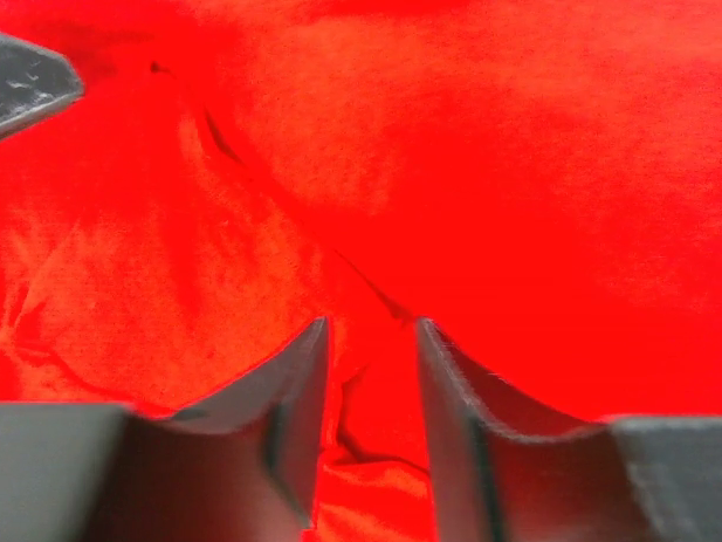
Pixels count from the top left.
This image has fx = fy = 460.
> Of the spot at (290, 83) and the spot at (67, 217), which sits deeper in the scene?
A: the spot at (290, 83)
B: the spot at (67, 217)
B
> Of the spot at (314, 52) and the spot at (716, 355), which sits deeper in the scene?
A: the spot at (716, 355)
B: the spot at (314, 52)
B
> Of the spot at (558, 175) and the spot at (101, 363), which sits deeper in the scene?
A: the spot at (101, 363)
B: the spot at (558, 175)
A
